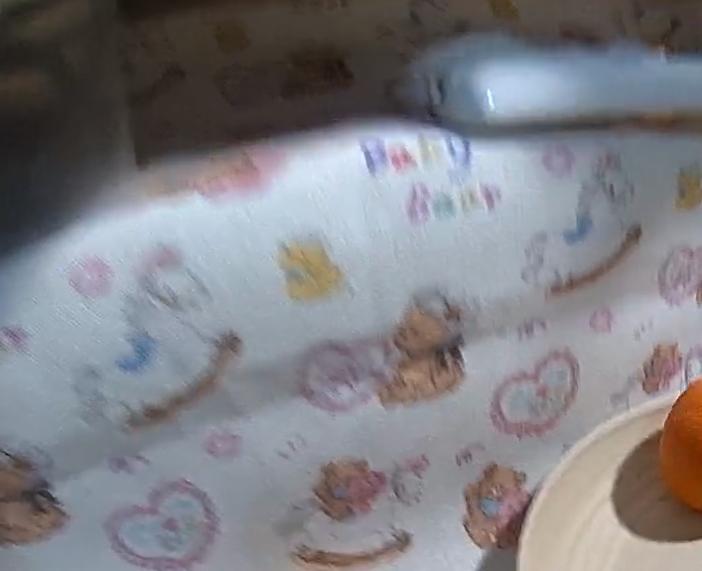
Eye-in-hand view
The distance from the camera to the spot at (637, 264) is 19.4 centimeters.
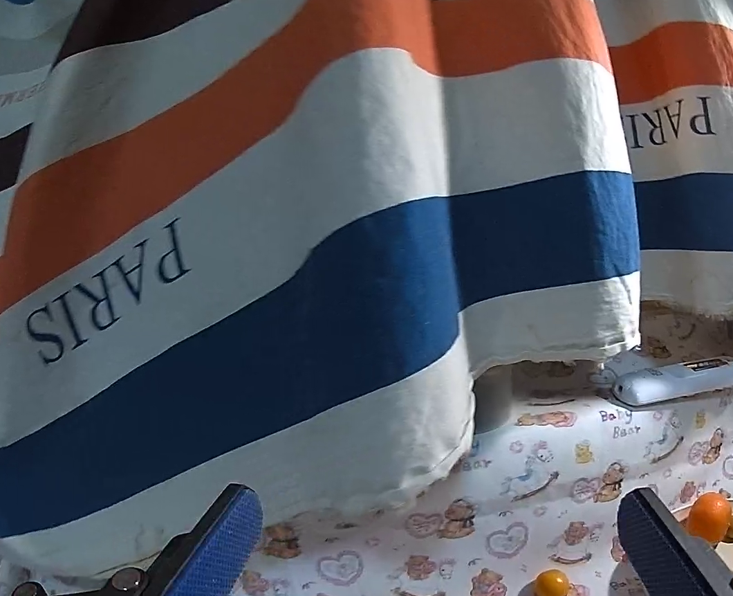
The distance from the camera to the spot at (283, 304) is 20.3 centimeters.
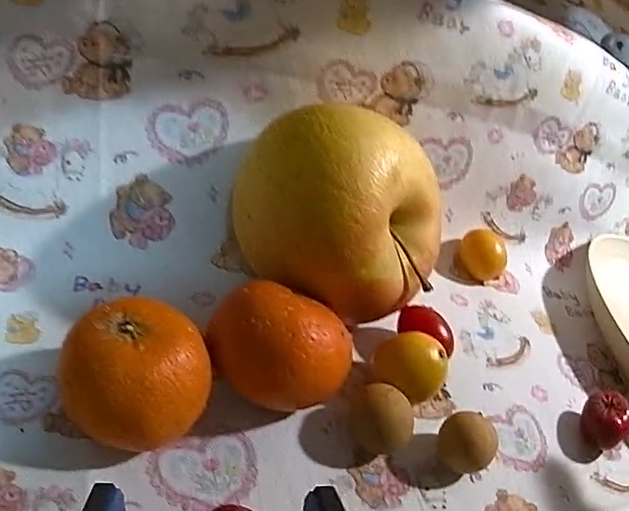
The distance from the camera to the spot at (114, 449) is 14.6 centimeters.
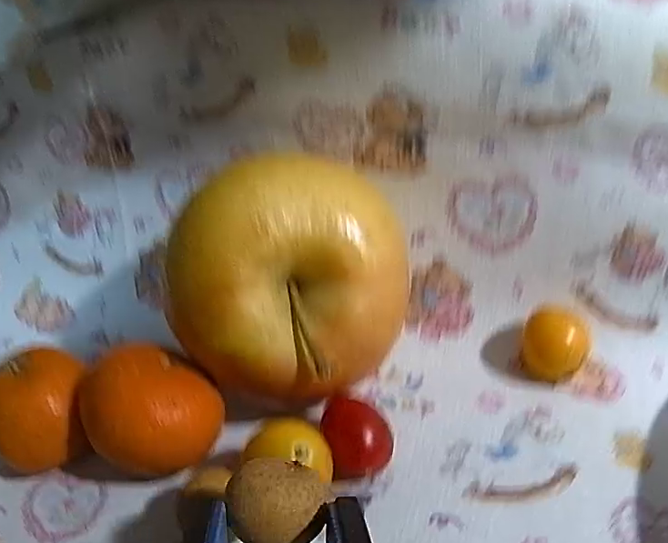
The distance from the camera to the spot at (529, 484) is 16.5 centimeters.
